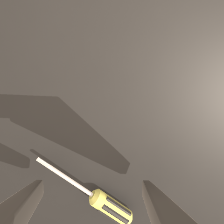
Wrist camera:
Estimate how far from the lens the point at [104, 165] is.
around 138 mm
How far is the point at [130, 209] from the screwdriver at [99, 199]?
around 38 mm
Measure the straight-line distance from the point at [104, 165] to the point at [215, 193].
around 94 mm
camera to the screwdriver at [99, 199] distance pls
around 136 mm
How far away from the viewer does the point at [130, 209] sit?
around 156 mm
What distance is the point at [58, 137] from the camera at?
around 130 mm
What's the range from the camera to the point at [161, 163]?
around 136 mm
